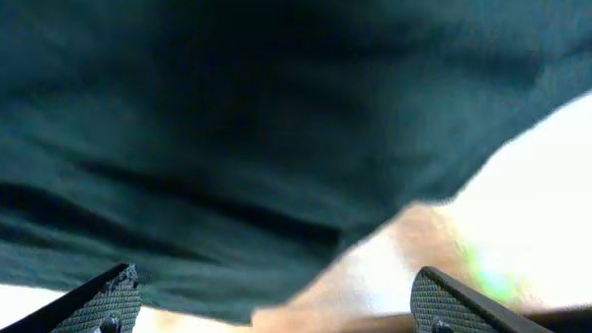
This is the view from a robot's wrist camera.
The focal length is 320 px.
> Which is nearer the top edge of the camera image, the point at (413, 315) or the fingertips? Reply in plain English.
The fingertips are closer to the top edge than the point at (413, 315).
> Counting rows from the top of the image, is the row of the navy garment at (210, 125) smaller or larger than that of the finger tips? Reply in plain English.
The row number is smaller for the navy garment at (210, 125).
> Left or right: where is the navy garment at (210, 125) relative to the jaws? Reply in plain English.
Aligning the TCP with the navy garment at (210, 125) requires a shift to the left.
